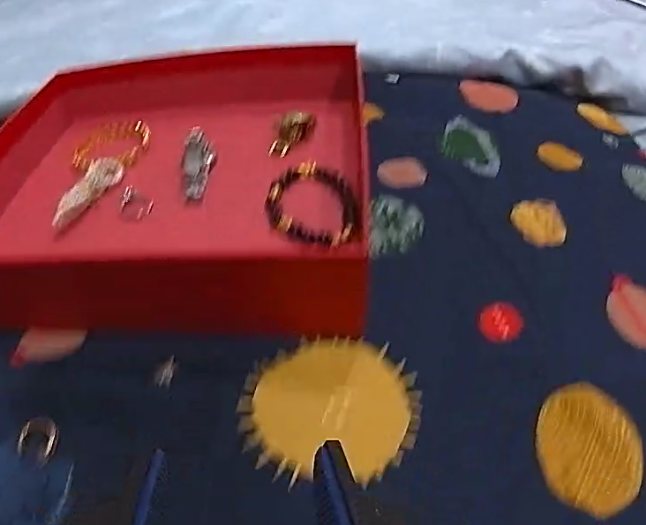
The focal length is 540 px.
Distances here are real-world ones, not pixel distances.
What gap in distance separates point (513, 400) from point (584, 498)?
51mm

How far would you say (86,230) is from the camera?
11.96 inches

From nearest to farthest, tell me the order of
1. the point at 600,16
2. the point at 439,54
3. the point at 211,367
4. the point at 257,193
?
the point at 211,367, the point at 257,193, the point at 439,54, the point at 600,16

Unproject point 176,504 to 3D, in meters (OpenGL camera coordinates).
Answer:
(-0.052, -0.088, -0.181)

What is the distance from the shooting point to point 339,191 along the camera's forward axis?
0.31 meters

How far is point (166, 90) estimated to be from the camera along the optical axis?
0.40 m

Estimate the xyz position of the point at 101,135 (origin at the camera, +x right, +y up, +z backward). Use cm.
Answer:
(-16.5, 10.1, -38.6)

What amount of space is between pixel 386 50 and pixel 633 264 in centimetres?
25.4

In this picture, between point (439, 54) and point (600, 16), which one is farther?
point (600, 16)

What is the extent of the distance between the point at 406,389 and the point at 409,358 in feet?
0.05

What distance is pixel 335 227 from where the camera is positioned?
0.962ft

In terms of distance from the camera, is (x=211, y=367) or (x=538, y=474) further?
(x=211, y=367)

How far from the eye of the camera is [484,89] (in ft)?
1.37

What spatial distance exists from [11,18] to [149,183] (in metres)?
0.51

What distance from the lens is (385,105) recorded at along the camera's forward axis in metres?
0.40

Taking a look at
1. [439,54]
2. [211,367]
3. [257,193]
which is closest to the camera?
[211,367]

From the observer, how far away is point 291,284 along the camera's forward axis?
214 mm

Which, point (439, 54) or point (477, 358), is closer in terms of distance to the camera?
point (477, 358)

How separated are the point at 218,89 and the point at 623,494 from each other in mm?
372

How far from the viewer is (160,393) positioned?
0.22m

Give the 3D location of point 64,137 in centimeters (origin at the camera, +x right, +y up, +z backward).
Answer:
(-20.2, 10.6, -39.7)

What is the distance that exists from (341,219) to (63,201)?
16.4cm

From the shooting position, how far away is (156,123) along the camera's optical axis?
1.305 feet
